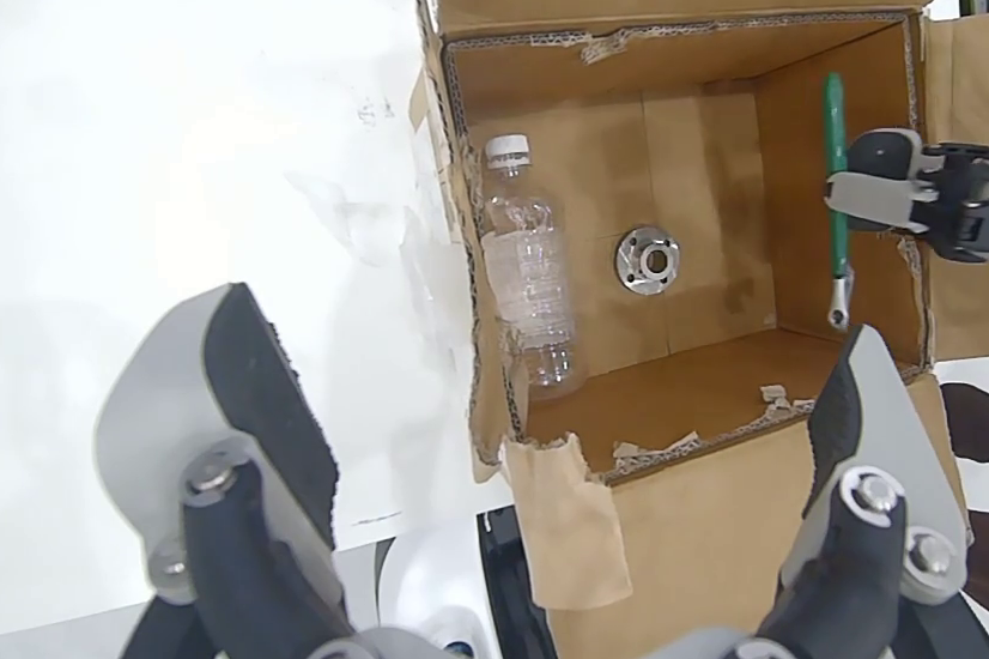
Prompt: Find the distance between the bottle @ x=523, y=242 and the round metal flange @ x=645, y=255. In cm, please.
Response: 11.9cm

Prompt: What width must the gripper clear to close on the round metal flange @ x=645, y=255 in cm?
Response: 5.4cm

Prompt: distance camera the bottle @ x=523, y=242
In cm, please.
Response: 39.7cm

